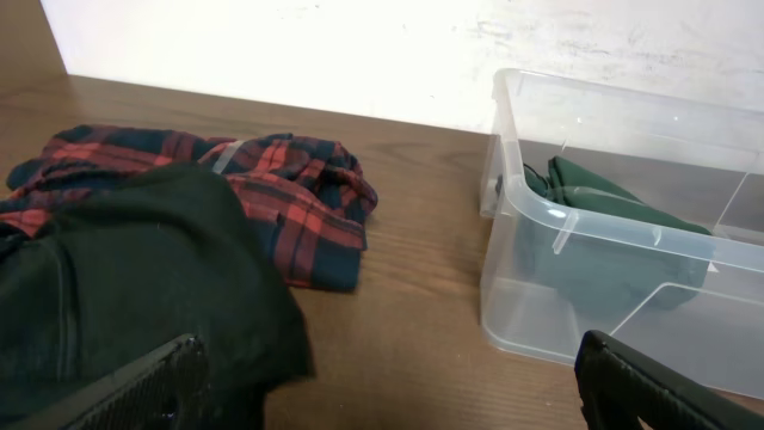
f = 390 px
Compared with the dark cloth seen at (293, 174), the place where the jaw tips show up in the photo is lower.
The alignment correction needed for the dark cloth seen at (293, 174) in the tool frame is 8 centimetres left and 4 centimetres down.
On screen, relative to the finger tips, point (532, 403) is lower.
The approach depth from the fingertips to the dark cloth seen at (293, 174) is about 24 centimetres.
